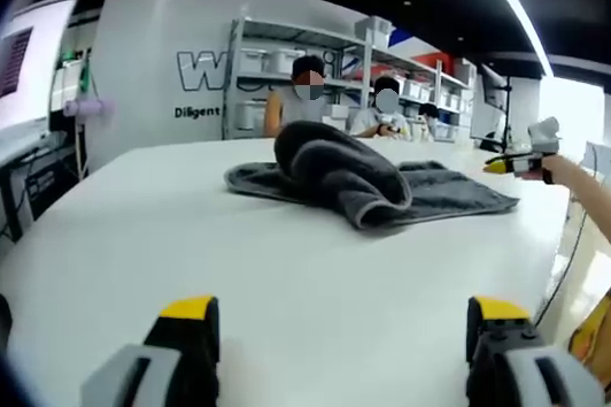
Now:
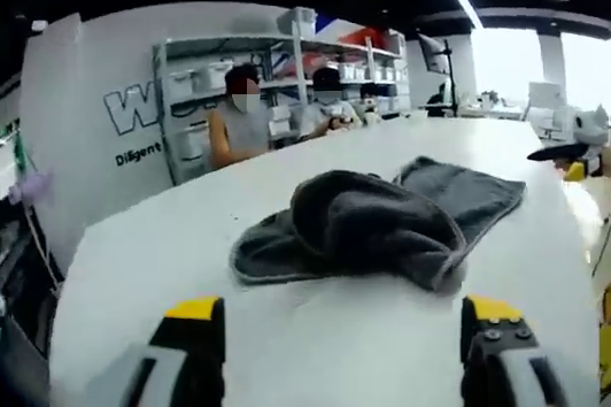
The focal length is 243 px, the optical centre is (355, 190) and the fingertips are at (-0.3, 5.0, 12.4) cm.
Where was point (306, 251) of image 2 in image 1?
[283, 179]
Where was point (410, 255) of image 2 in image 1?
[346, 191]
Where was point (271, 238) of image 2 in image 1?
[266, 171]
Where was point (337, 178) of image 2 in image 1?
[319, 128]
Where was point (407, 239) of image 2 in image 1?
[348, 178]
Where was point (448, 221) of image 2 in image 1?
[402, 184]
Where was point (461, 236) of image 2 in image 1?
[409, 199]
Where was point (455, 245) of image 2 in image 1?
[399, 202]
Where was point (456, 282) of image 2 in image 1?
[386, 232]
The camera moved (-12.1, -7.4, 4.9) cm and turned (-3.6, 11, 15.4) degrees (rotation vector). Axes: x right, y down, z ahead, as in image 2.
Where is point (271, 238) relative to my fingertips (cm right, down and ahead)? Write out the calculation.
In image 1: (266, 171)
Lens distortion: small
With the camera's turn undone = (266, 171) rotated by (3.6, -11, -15.4) degrees = (204, 187)
Parallax in x = 204 - 271 = -67 px
Pixels from centre = 204 - 355 = -151 px
Depth = (focal length × move right - pixels from centre × move ahead) / parallax = (243 × (-12.1) - (-151) × 4.9) / (-67) = (-2940.3 - (-739.9)) / (-67) = -2200.4 / (-67) = 32.8 cm
Right of the camera ≈ -12.0 cm
Down from the camera ≈ 6.8 cm
From the fingertips = (right, down, depth) - fingertips = (-12.0, 6.8, 32.8) - (-0.3, 5.0, 12.4) = (-11.7, 1.8, 20.4) cm
Is that point where the fingertips would close? no
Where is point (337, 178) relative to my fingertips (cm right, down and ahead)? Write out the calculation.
In image 1: (319, 128)
Lens distortion: small
With the camera's turn undone = (319, 128) rotated by (3.6, -11, -15.4) degrees = (250, 127)
Parallax in x = 250 - 337 = -87 px
Pixels from centre = 250 - 355 = -105 px
Depth = (focal length × move right - pixels from centre × move ahead) / parallax = (243 × (-12.1) - (-105) × 4.9) / (-87) = (-2940.3 - (-514.5)) / (-87) = -2425.8 / (-87) = 27.9 cm
Right of the camera = (x - centre x) × depth / focal length = (337 - 355) × 27.9 / 243 = -2.1 cm
Down from the camera = (y - centre y) × depth / focal length = (178 - 190) × 27.9 / 243 = -1.4 cm
From the fingertips = (right, down, depth) - fingertips = (-2.1, -1.4, 27.9) - (-0.3, 5.0, 12.4) = (-1.8, -6.4, 15.5) cm
Is that point where the fingertips would close? no
